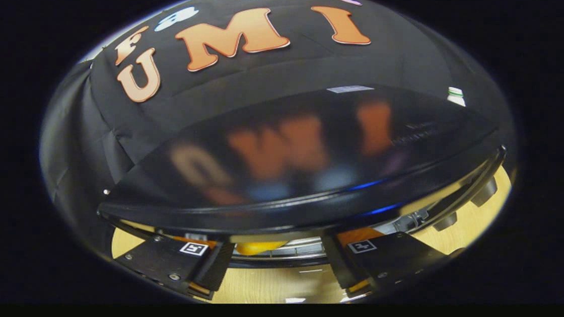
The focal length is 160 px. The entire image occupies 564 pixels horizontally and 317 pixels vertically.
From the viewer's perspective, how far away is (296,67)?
50.0 cm

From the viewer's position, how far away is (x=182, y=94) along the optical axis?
0.543 metres

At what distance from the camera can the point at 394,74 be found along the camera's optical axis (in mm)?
484

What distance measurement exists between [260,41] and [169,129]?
0.601m

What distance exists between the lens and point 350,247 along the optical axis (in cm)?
7.3

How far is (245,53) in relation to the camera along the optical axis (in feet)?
1.501

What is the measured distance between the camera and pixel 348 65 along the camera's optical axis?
486 mm

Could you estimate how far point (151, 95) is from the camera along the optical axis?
1.697ft

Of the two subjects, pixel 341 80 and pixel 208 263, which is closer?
pixel 208 263

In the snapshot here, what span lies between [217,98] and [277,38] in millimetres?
351

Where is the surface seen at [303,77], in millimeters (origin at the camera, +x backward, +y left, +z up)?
(-525, -81, 337)

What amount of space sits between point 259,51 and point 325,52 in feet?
0.769

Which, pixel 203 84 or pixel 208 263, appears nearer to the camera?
pixel 208 263

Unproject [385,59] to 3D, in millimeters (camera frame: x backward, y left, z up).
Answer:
(-445, -434, 466)

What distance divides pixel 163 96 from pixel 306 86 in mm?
615

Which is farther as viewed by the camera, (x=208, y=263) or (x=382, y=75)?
(x=382, y=75)

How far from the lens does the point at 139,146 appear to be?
692 mm
